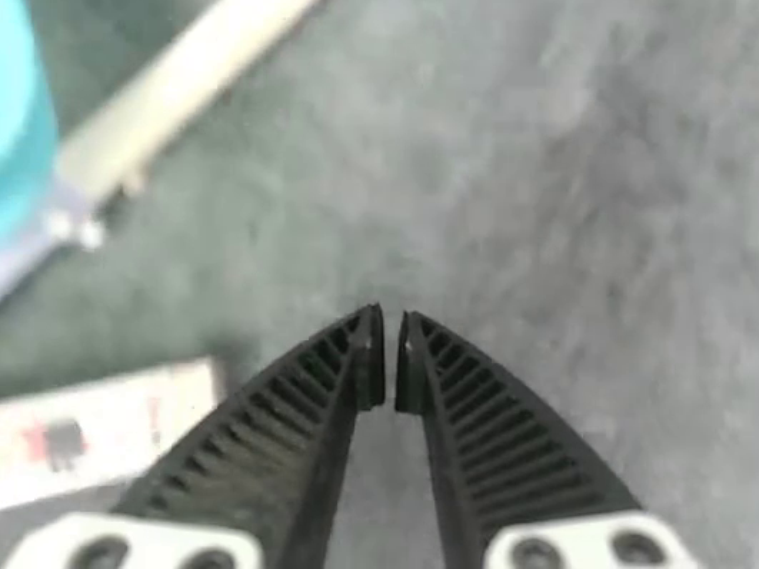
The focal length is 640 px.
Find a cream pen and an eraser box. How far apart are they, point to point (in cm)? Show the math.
Cream pen: pixel (200, 46), depth ≈ 13.0 cm
Eraser box: pixel (80, 433), depth ≈ 11.1 cm
Gap in the image plane ≈ 7.3 cm
Depth gap = 13.0 - 11.1 = 1.9 cm
Distance = √(gap in the image plane² + depth gap²) = √(7.3² + 1.9²) = 7.5 cm
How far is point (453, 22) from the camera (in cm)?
14.3
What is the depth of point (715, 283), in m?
0.150
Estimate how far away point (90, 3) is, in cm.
13.0
